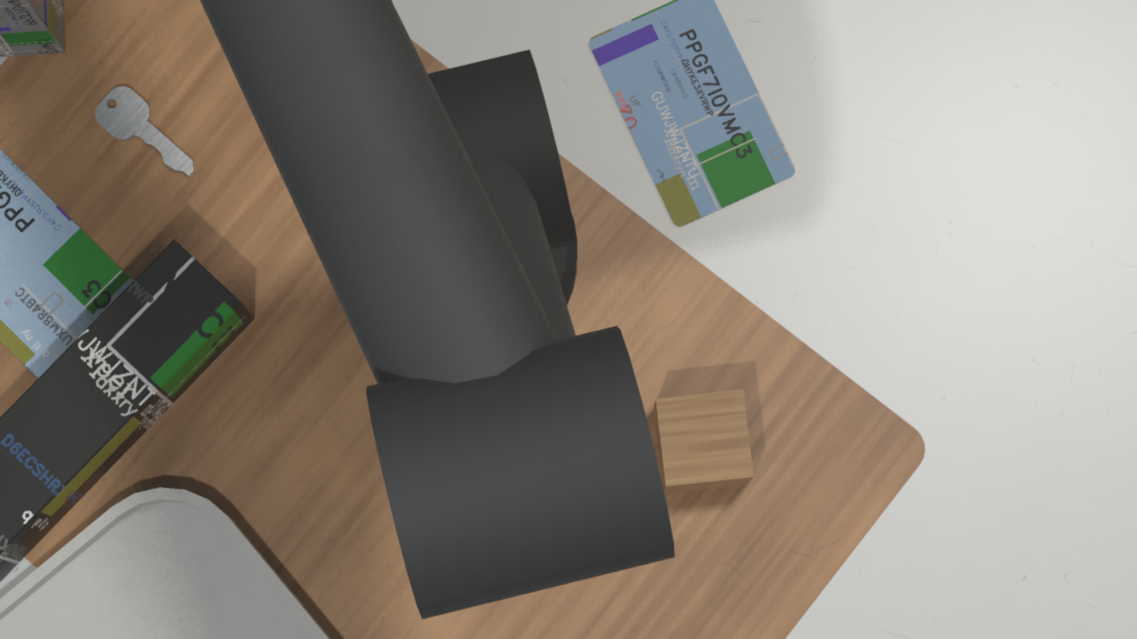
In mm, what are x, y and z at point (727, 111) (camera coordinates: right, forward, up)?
(64, 1121, 84)

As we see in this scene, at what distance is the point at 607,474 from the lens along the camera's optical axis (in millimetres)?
763

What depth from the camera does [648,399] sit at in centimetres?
110.3

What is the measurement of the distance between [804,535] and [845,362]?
0.071 metres

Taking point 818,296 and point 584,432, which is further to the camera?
point 818,296

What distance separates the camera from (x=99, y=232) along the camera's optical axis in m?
1.114

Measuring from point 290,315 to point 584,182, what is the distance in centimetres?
12.9

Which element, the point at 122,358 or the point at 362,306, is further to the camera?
the point at 122,358

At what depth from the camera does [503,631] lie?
1.090 metres

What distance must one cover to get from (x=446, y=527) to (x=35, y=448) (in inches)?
13.42

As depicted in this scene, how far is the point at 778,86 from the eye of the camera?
1123mm

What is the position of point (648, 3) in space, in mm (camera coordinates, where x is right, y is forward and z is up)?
(33, 1128, 128)

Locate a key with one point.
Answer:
(139, 125)

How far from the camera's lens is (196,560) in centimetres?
109.1

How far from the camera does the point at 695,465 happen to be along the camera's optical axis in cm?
106.5

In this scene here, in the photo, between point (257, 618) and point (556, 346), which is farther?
point (257, 618)

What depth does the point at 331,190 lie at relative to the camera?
80.5 cm

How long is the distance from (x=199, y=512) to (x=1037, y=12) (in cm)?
39.3
